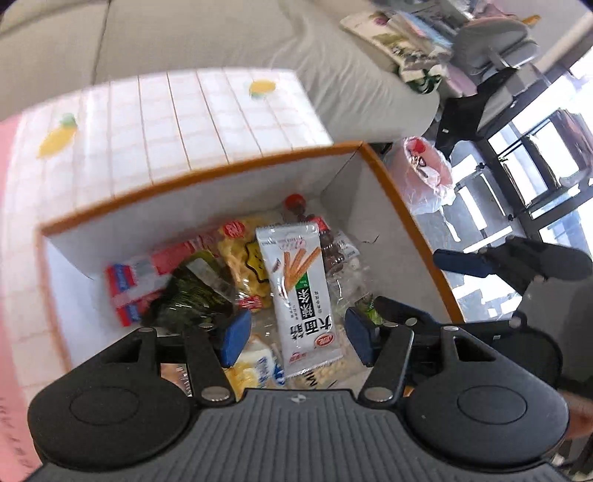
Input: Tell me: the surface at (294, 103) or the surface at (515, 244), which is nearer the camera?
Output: the surface at (515, 244)
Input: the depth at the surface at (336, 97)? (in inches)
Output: roughly 23.3 inches
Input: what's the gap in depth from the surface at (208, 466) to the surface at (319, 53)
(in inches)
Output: roughly 18.9 inches
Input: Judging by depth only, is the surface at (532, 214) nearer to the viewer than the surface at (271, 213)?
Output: no
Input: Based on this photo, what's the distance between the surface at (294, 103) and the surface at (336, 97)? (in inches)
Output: roughly 9.5 inches
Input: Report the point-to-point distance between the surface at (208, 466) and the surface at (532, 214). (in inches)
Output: roughly 81.1 inches
